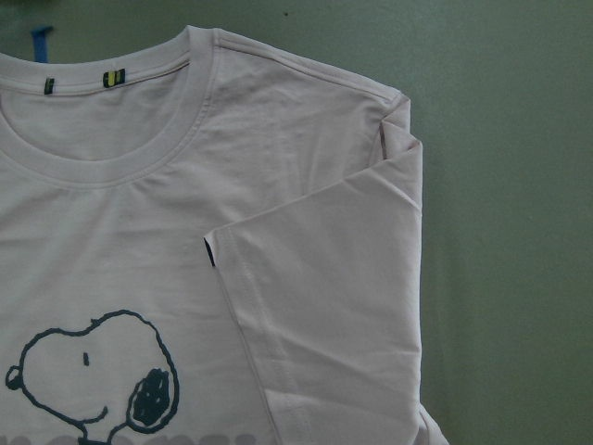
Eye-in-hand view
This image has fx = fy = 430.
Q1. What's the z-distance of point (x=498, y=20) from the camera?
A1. ~28.2 cm

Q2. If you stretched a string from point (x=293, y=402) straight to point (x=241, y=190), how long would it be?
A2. ~13.9 cm

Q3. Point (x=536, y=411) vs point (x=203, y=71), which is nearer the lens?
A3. point (x=536, y=411)

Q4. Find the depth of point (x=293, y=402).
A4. ~26.4 cm

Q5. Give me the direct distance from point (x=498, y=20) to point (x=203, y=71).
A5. ~20.1 cm

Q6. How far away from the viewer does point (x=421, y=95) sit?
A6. ~28.2 cm

